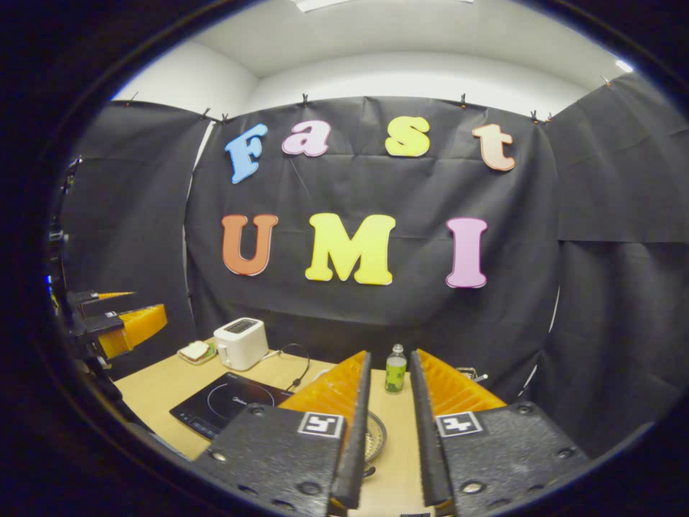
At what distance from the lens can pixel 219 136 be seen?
931 millimetres

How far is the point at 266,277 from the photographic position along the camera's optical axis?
977 mm

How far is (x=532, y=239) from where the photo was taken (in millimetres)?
720

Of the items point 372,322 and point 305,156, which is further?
point 305,156

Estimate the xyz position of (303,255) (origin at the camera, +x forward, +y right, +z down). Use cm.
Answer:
(96.5, -17.2, -1.2)

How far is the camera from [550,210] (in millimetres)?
686

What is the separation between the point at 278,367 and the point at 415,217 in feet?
2.80

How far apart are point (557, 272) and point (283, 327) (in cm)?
124.6

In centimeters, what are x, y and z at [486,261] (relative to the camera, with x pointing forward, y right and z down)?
(78.2, 55.3, 0.8)

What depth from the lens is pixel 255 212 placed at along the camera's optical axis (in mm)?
982

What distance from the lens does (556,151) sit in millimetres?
620

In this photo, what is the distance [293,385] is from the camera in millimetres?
650

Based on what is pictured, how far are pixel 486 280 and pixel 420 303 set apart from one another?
11.52 inches

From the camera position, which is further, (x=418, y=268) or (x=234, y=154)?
(x=234, y=154)

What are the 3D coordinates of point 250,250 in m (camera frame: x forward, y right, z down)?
(0.985, -0.427, -0.044)

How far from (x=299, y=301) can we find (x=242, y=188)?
64.7 cm

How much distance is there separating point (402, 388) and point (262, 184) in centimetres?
110.0

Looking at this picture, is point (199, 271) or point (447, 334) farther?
point (199, 271)

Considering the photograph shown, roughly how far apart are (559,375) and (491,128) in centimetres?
133.0

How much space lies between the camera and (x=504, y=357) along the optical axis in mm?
749

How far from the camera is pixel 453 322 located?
82.0cm
